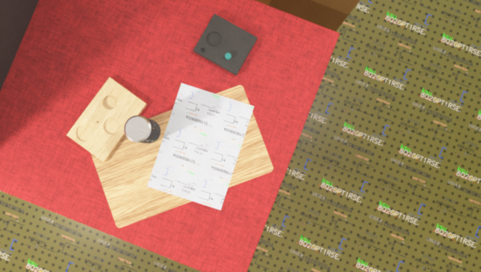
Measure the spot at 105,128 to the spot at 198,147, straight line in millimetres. 255 millimetres.
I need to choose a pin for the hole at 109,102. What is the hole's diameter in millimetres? 39 millimetres.
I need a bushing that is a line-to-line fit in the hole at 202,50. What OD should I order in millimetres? 13 millimetres.
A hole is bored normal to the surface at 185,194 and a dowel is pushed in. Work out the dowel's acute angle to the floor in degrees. 90 deg.
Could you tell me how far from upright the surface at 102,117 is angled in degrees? 90 deg.
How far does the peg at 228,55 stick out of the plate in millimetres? 11 millimetres.
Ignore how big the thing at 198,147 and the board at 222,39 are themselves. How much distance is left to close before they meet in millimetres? 65 millimetres.
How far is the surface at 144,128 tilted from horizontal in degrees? 0 deg.
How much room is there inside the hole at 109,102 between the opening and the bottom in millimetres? 9 millimetres.
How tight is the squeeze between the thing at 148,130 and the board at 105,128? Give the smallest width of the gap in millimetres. 14 millimetres.
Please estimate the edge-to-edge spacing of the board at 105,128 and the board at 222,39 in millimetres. 192 millimetres.
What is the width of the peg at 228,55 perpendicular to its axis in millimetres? 17 millimetres.
